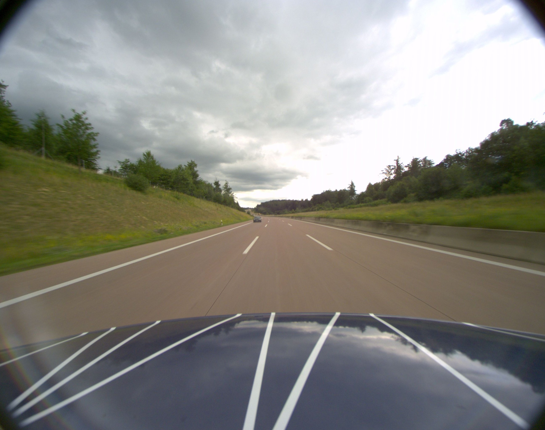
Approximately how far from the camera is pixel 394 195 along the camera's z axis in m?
72.2

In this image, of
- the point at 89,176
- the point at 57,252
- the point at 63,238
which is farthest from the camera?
the point at 89,176

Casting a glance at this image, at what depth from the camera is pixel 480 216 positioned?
8295 mm

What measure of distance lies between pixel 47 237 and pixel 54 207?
198 inches

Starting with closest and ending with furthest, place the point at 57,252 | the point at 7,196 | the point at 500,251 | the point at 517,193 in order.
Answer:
1. the point at 500,251
2. the point at 57,252
3. the point at 7,196
4. the point at 517,193

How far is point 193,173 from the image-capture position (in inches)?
3021

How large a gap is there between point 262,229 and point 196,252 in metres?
12.5

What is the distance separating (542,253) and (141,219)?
26.3 metres

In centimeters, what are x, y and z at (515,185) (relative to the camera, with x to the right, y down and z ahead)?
(3973, -521, 3141)

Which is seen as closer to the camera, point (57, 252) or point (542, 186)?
point (57, 252)

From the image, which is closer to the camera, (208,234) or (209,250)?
(209,250)

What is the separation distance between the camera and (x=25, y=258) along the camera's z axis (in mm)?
7981

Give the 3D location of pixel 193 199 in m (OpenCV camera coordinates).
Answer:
(-23.92, -5.34, 57.57)

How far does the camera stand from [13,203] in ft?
40.2

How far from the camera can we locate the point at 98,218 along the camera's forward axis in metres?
16.1

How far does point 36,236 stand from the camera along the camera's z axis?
10.6m

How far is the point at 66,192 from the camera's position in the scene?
57.7 feet

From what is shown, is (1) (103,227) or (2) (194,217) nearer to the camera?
(1) (103,227)

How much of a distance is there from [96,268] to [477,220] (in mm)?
14849

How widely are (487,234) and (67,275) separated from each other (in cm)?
1355

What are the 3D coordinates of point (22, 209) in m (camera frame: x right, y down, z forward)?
(-15.97, -0.47, 12.18)

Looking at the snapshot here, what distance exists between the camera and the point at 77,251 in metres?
10.0

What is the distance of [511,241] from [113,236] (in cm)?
2105
